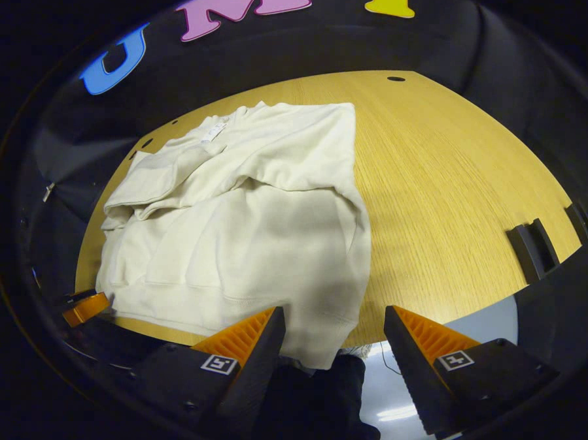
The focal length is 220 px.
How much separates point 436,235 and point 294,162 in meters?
0.194

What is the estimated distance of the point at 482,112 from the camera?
0.274 m

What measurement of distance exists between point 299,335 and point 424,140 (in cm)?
33.3

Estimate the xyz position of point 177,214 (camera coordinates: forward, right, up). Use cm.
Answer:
(28.8, -18.0, 1.0)

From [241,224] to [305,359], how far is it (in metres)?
0.161

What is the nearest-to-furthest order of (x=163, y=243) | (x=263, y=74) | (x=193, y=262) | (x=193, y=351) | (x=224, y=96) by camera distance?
(x=193, y=351) → (x=193, y=262) → (x=163, y=243) → (x=263, y=74) → (x=224, y=96)

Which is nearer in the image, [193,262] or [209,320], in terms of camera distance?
[209,320]

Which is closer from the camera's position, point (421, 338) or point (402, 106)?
point (421, 338)

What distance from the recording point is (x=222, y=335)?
10.3cm

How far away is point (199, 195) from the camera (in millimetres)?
286

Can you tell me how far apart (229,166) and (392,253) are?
0.836 feet

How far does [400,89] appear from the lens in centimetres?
38.8

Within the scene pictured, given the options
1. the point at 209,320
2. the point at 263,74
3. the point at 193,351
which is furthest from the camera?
the point at 263,74

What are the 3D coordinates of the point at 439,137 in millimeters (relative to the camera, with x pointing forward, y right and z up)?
(252, 228, 155)

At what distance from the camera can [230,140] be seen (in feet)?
1.189

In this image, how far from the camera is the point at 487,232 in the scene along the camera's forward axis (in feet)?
0.513

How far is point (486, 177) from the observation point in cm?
19.1

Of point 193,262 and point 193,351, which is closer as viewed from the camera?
point 193,351

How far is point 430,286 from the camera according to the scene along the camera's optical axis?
15.0cm

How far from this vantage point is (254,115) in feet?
1.301

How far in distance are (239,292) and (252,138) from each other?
0.921ft

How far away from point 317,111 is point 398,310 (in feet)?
1.230

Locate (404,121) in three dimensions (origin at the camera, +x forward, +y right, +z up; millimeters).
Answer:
(293, 186, 200)
